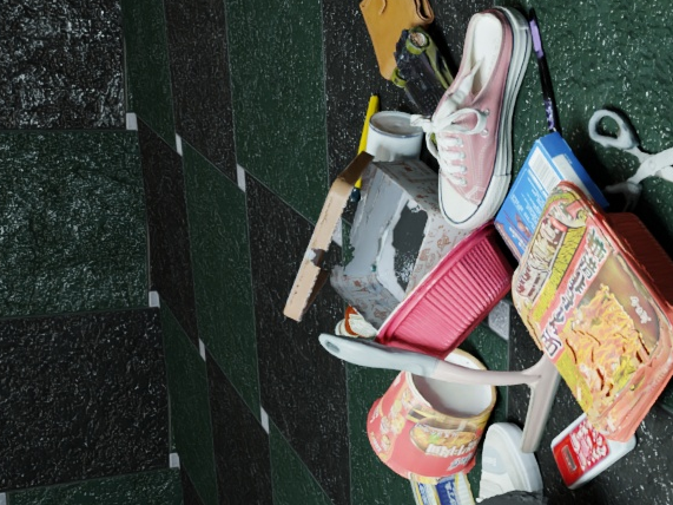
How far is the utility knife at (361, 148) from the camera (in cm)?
136.7
